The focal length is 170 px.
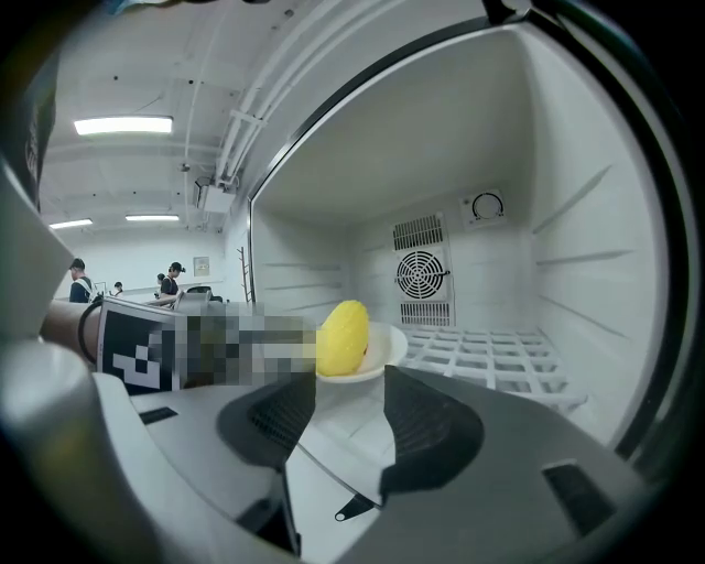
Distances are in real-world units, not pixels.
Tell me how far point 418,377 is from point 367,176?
228 millimetres

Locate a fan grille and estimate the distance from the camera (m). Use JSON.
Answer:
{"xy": [419, 271], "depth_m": 0.263}

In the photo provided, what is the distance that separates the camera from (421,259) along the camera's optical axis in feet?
0.85

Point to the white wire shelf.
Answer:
(485, 354)

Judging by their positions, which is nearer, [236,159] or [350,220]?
[350,220]

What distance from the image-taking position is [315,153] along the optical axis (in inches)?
6.04

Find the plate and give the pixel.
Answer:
(381,350)

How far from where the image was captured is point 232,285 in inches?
132.13

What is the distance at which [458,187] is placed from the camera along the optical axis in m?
0.21

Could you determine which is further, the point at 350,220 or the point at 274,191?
the point at 350,220

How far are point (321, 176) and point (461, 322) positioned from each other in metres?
0.30

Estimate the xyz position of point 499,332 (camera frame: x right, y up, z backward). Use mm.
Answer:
(209, -66, -177)

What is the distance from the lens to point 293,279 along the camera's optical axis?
291 mm

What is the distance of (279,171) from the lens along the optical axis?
17.7 cm

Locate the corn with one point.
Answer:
(344,337)

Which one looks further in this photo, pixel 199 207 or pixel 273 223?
pixel 199 207

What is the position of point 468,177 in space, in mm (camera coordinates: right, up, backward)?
(171, 149, -180)

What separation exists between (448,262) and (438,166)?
0.14m

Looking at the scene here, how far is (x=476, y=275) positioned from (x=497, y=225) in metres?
0.08

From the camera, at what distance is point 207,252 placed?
379.6 cm

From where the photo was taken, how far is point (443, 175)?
0.616 ft
